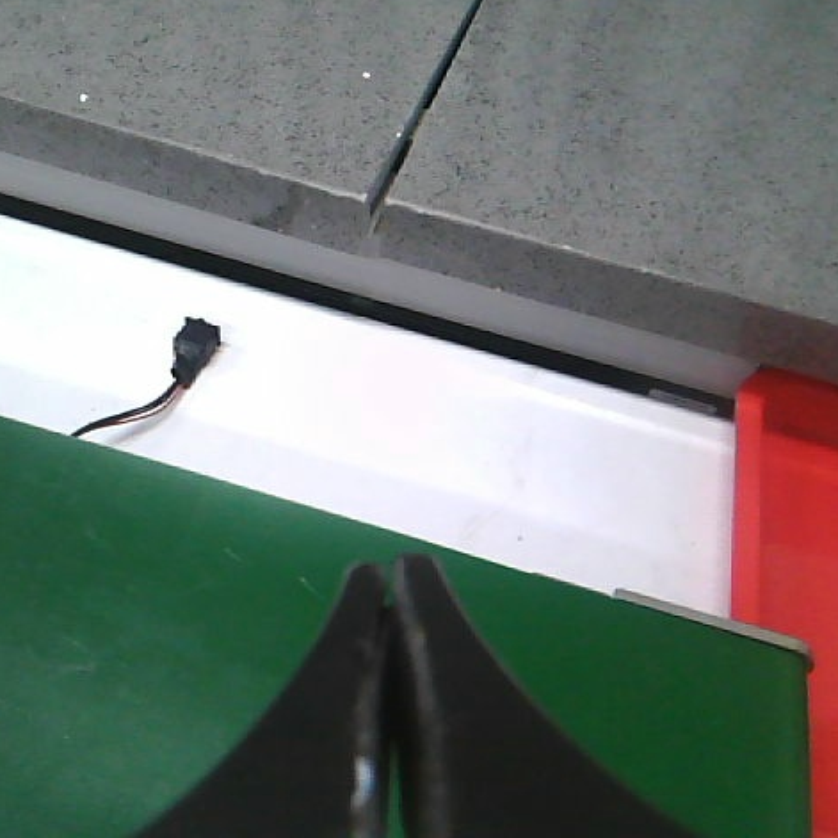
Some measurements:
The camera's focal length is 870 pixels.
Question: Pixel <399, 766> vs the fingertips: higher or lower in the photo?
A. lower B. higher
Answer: A

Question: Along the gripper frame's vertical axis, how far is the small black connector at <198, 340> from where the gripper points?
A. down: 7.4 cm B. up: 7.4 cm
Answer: A

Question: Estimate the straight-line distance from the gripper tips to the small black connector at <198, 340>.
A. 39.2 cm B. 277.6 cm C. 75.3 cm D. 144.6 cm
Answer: A

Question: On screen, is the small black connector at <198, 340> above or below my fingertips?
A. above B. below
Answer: A

